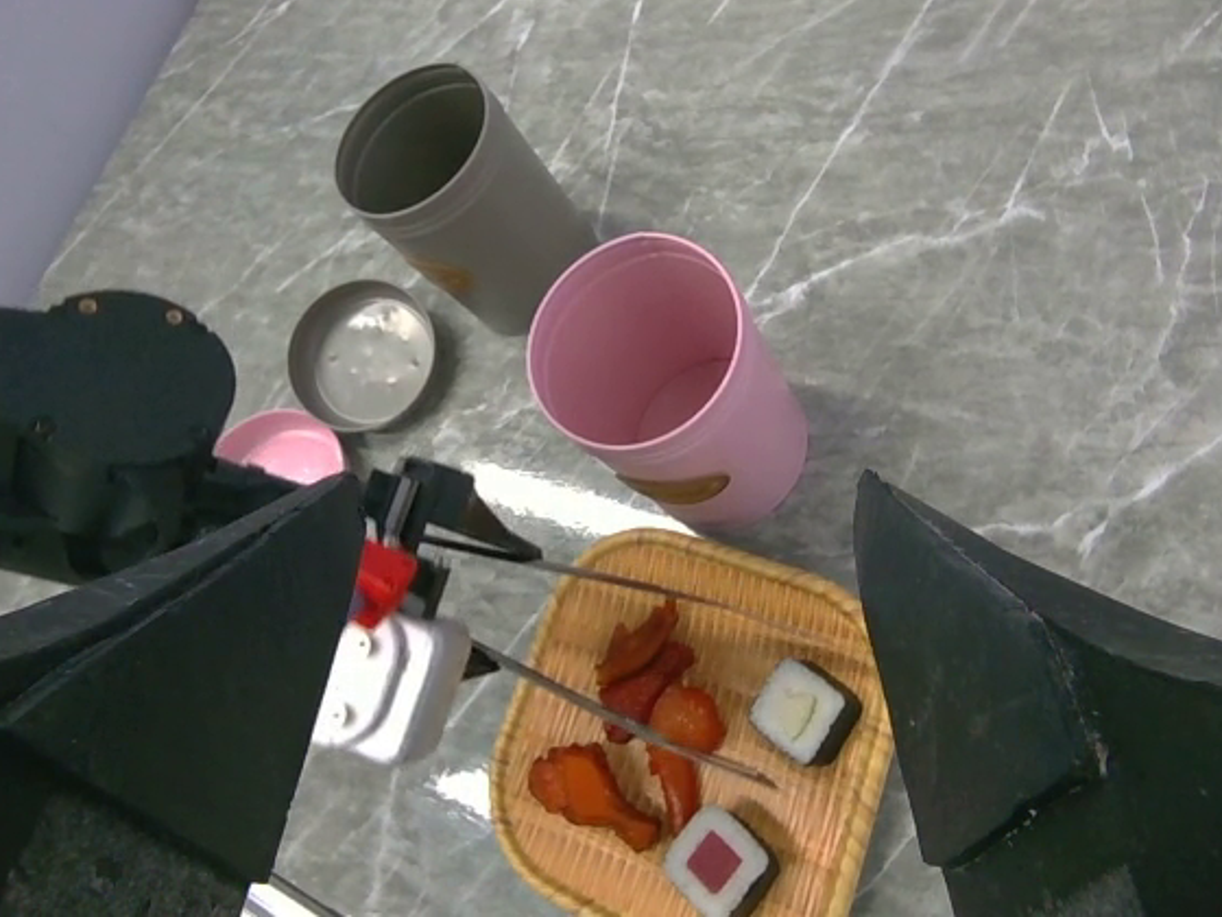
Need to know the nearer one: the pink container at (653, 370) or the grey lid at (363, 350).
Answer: the pink container
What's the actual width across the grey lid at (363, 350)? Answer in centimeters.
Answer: 10.9 centimeters
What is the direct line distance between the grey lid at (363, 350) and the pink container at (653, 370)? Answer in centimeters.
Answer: 24.0 centimeters
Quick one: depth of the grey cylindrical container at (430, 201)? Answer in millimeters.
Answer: 462 millimeters
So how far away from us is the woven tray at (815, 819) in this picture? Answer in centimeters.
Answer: 41.3 centimeters
